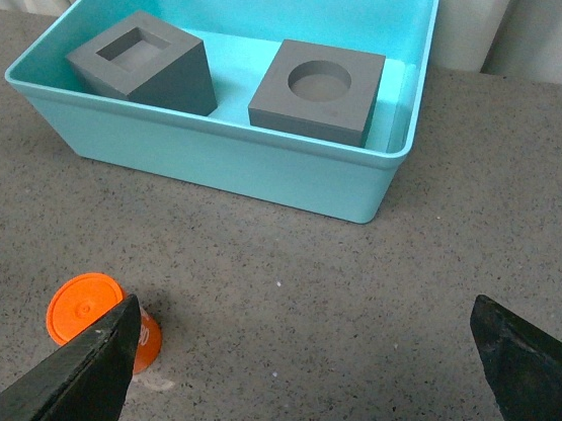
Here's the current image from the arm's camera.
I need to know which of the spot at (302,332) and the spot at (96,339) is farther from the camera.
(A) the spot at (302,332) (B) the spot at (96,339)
(A) the spot at (302,332)
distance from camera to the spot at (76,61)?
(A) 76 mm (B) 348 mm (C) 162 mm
(B) 348 mm
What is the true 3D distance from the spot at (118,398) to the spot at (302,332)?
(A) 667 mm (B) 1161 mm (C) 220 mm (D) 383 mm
(C) 220 mm
